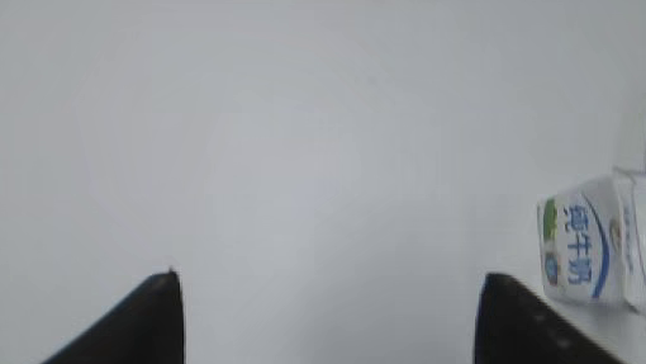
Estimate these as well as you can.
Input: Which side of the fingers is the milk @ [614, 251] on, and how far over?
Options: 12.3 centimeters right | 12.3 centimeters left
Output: 12.3 centimeters right
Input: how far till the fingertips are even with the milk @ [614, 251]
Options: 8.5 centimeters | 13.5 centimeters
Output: 13.5 centimeters
